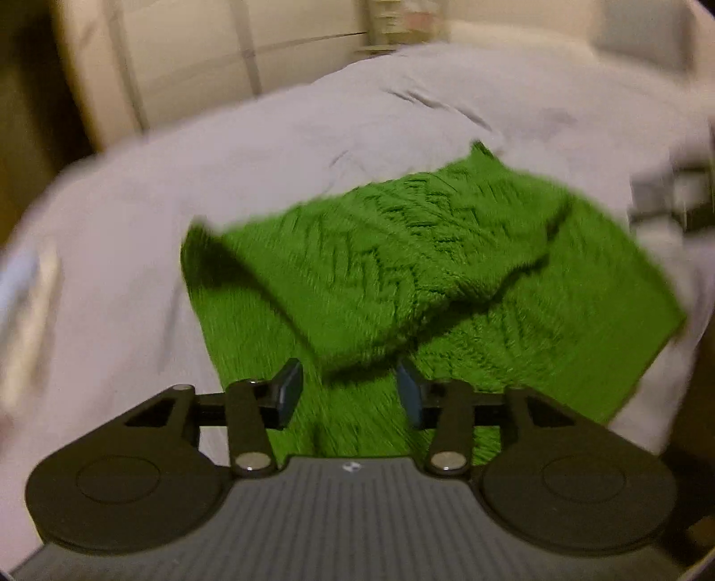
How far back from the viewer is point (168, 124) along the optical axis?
1672 millimetres

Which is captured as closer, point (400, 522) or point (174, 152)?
point (400, 522)

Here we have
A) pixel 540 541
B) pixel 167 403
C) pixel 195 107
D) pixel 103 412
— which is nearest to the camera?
pixel 540 541

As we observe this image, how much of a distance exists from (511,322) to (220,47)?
7.302 feet

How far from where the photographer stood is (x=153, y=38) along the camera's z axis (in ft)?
4.186

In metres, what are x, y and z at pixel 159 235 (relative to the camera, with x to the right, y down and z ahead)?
(-0.265, -0.070, 0.397)

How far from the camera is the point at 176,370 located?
227 millimetres

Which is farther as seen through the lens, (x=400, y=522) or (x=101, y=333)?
(x=101, y=333)

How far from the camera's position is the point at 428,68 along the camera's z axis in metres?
0.817

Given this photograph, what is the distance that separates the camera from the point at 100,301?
0.310m

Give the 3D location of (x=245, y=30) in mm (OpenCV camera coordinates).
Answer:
(-681, -1612, 1557)

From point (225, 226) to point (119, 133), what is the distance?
6.095 ft

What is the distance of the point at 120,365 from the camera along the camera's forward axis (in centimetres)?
23.0

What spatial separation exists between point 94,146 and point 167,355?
2.048m

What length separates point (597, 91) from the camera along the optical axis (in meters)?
0.694

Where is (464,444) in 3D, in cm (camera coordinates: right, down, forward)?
(2.5, 3.6, 6.6)

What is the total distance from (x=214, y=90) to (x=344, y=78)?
1.175 m

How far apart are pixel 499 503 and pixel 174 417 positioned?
0.079 metres

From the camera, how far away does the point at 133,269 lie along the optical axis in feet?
1.133

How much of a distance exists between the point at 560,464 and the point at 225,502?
6.7 cm

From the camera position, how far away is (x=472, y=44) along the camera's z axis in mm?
1281

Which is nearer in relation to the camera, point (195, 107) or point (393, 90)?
point (393, 90)

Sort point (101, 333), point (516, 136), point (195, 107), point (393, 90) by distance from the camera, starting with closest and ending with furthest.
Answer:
point (101, 333), point (516, 136), point (393, 90), point (195, 107)
